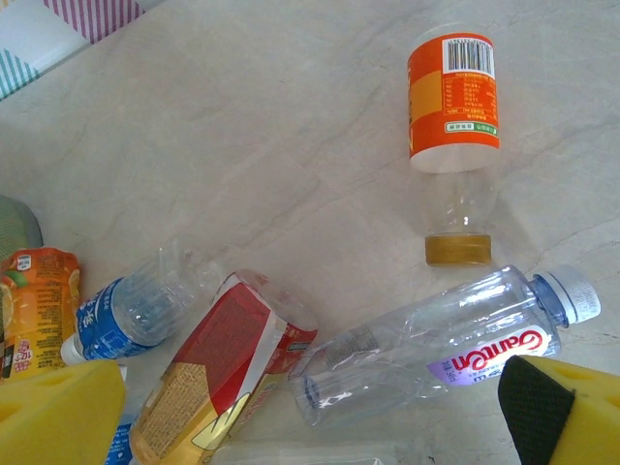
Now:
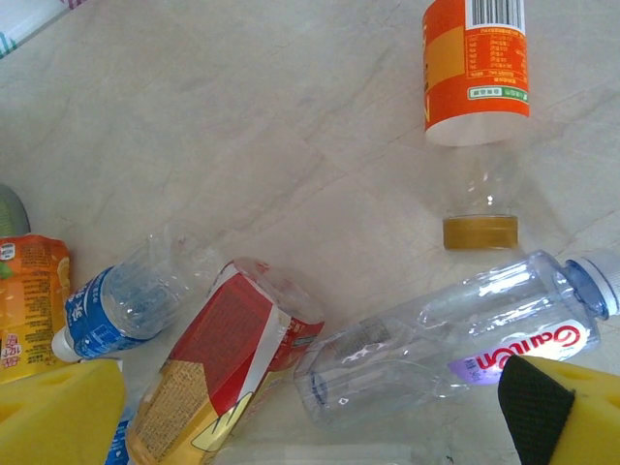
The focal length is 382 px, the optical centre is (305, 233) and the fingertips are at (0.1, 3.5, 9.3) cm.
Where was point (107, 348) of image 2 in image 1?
[114, 353]
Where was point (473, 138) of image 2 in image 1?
[450, 166]
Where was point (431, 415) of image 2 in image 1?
[415, 417]
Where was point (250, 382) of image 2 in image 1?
[248, 383]
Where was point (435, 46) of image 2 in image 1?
[417, 86]
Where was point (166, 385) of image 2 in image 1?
[170, 385]
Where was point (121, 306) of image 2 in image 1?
[130, 313]
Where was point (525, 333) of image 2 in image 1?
[496, 338]
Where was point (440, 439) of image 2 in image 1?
[422, 440]
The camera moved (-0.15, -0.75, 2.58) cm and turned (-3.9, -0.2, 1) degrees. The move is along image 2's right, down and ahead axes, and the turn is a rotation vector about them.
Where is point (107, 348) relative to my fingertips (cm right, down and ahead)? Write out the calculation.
Match in image 1: (114, 353)
Lens distortion: small
Without the rotation = (114, 353) rotated by (3.9, 0.2, -1) degrees = (121, 328)
Shift in y = 328 - 348 = -20 px
Pixels from centre = 328 - 233 = 95 px
Depth = (focal length * move down - pixels from centre * move ahead) / shift = (382 * (-0.75) - 95 * 2.58) / (-20) = (-286.5 - 245.1) / (-20) = -531.6 / (-20) = 26.6 cm
Right of the camera ≈ -14.0 cm
Down from the camera ≈ 8.1 cm
From the fingertips = (right, down, depth) - fingertips = (-14.0, 8.1, 26.6) - (0.1, 3.5, 9.3) = (-14.1, 4.6, 17.3) cm
Would the fingertips close on that exact spot? no
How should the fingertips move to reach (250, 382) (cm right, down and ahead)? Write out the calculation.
Match in image 1: (248, 383)
Lens distortion: small
Without the rotation = (248, 383) rotated by (3.9, 0.2, -1) degrees = (253, 355)
Shift in y = 355 - 382 = -27 px
Pixels from centre = 355 - 233 = 122 px
Depth = (focal length * move down - pixels from centre * move ahead) / shift = (382 * (-0.75) - 122 * 2.58) / (-27) = (-286.5 - 314.76) / (-27) = -601.26 / (-27) = 22.3 cm
Right of the camera = (x - centre x) * depth / focal length = (250 - 305) * 22.3 / 382 = -3.2 cm
Down from the camera = (y - centre y) * depth / focal length = (382 - 233) * 22.3 / 382 = 8.7 cm
From the fingertips = (right, down, depth) - fingertips = (-3.2, 8.7, 22.3) - (0.1, 3.5, 9.3) = (-3.3, 5.2, 13.0) cm
Would the fingertips close on that exact spot? no
